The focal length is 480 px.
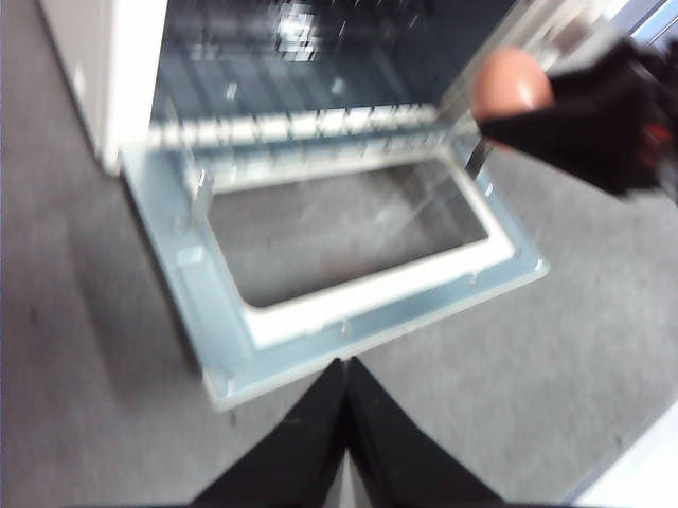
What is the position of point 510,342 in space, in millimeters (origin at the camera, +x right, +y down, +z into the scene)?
(136, 74, 404)

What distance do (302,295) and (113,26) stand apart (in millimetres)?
197

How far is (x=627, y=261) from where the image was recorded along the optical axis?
53.5 cm

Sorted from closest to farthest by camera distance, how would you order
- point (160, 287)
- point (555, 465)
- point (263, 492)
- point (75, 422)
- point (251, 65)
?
1. point (263, 492)
2. point (75, 422)
3. point (160, 287)
4. point (555, 465)
5. point (251, 65)

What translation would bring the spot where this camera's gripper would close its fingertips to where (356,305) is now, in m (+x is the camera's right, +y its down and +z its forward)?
(0.005, 0.003, 0.184)

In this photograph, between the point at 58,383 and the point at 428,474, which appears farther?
the point at 58,383

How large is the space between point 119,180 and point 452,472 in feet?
1.030

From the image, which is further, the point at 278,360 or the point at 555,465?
the point at 555,465

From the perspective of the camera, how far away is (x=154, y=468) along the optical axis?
0.830ft

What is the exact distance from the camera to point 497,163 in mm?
519

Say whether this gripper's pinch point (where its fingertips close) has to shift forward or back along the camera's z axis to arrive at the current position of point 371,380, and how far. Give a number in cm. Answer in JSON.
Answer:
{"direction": "back", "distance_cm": 2.0}

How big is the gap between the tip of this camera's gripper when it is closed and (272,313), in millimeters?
163

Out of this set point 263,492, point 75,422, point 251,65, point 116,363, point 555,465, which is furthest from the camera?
point 251,65

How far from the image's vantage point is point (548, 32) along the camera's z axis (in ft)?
1.210

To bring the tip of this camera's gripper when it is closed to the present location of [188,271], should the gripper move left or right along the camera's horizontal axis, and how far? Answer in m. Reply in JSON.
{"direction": "left", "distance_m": 0.090}

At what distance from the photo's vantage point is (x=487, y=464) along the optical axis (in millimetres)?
339

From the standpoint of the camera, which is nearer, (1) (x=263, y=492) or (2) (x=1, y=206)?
(1) (x=263, y=492)

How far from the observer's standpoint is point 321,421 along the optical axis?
0.289 ft

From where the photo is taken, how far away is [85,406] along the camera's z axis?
0.253 metres

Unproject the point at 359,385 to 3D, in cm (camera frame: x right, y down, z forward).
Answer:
(0.3, 2.8, 10.1)

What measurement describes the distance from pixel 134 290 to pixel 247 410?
0.326 ft

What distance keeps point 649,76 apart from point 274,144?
0.228 meters

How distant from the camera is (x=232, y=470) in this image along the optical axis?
0.247 ft

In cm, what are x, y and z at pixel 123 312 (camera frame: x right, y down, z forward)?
(-13.1, 3.4, 28.3)

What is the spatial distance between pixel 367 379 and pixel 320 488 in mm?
26

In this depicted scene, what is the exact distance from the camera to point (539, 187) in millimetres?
532

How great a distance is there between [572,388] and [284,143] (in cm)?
31.1
